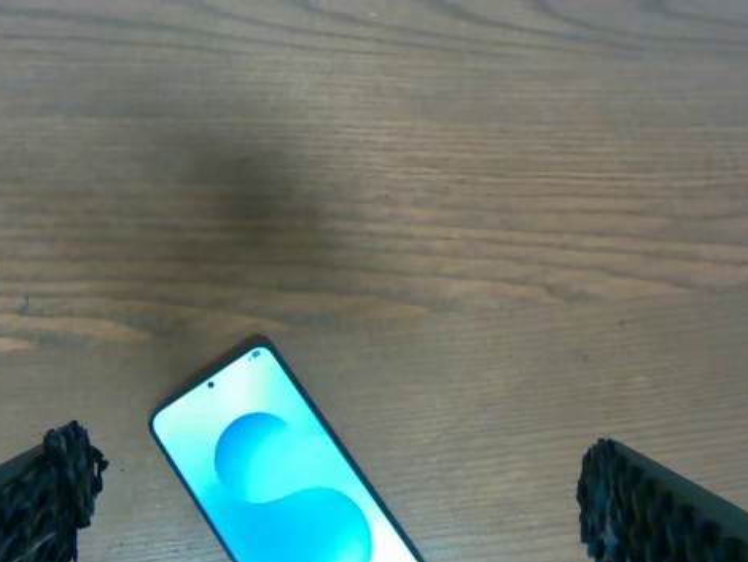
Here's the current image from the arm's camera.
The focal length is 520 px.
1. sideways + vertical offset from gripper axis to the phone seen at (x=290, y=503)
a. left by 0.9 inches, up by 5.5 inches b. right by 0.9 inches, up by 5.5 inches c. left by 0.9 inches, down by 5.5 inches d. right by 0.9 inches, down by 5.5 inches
c
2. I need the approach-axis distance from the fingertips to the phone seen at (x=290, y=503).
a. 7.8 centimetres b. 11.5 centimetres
b
